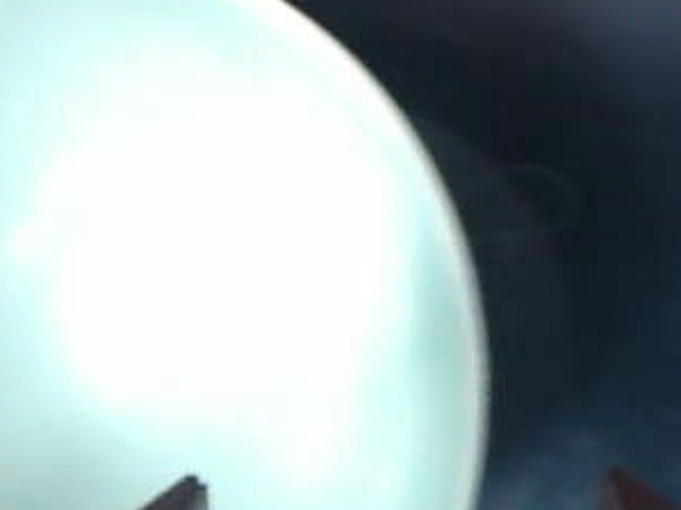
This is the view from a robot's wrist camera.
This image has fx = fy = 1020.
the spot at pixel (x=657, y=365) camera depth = 16.4 centimetres
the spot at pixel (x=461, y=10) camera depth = 17.7 centimetres
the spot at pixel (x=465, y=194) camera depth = 17.5 centimetres
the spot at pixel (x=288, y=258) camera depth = 17.7 centimetres
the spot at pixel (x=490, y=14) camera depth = 17.6 centimetres
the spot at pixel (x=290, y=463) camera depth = 18.0 centimetres
